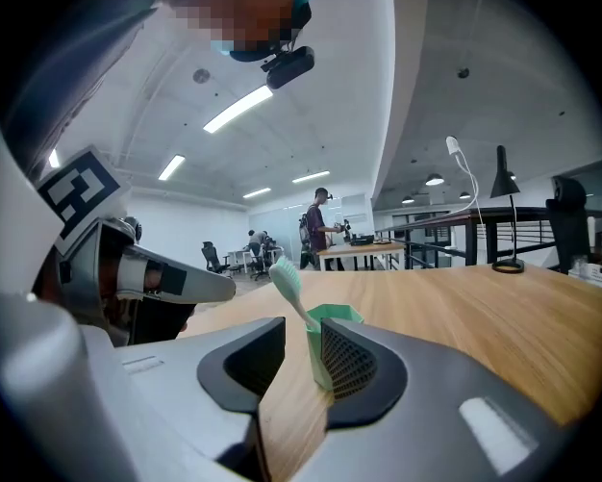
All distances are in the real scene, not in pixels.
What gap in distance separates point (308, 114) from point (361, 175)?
9.262ft

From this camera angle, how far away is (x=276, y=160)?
4.19 meters

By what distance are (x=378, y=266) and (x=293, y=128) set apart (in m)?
3.85

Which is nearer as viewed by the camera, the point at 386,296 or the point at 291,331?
the point at 291,331

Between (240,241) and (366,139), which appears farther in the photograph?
(240,241)

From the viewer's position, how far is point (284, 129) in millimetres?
2902

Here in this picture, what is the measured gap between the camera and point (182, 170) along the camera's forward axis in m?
3.55

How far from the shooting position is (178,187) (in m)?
3.48

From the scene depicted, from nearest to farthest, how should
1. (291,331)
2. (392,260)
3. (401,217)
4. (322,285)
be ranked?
(291,331) < (322,285) < (392,260) < (401,217)

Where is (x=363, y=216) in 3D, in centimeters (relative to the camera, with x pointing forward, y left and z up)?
(466.0, -213.4, 82.1)

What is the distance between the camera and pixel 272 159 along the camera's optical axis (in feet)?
13.53

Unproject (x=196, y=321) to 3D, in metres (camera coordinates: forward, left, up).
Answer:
(0.317, 0.286, -0.220)

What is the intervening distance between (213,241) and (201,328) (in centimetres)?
544.2

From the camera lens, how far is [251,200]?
238.85 inches

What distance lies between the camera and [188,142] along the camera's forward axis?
255.2 centimetres

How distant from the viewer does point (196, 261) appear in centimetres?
427.5

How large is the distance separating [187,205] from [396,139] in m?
5.75
